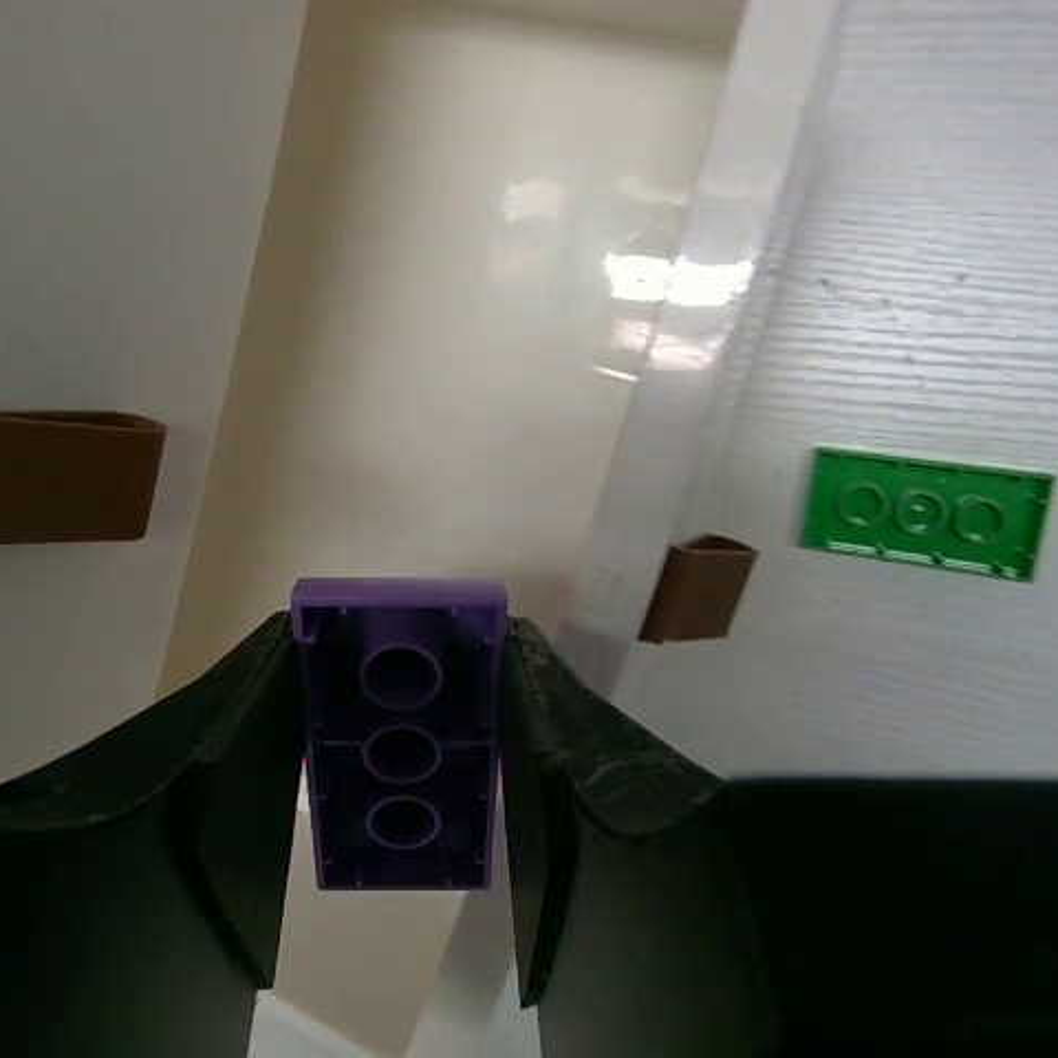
- Suppose a pointer is wrongly resting on the green brick at (944,516) instead of the purple lego at (400,655). To fix it, should it slide right or left in the picture?
- left
- A bar sliding in from the left side of the image would reach which one last, the green brick at (944,516) or the purple lego at (400,655)?
- the green brick
- Subtracting the camera distance of the purple lego at (400,655) from that of the green brick at (944,516), is the result positive or negative?
- positive
